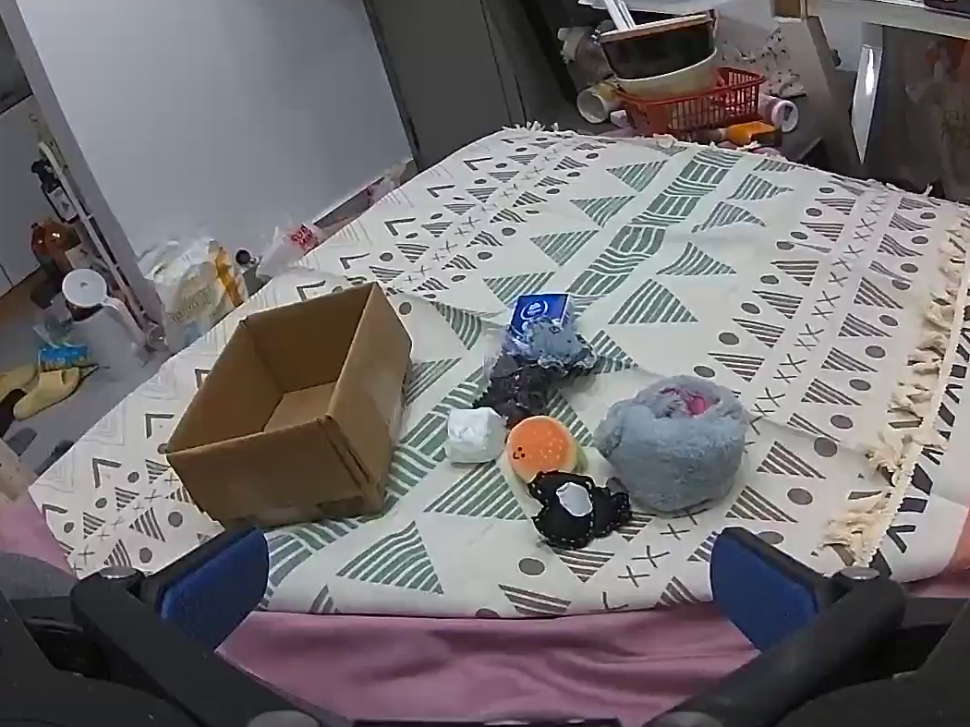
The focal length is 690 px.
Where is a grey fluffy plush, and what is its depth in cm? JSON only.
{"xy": [675, 457], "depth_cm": 41.7}
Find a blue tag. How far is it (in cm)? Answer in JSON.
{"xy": [531, 308], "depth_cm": 60.4}
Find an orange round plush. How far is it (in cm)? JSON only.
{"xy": [541, 445], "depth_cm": 48.8}
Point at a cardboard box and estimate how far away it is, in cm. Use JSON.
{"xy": [284, 432], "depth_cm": 46.8}
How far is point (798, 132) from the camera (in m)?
0.875
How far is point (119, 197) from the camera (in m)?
1.477
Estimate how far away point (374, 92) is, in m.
1.920
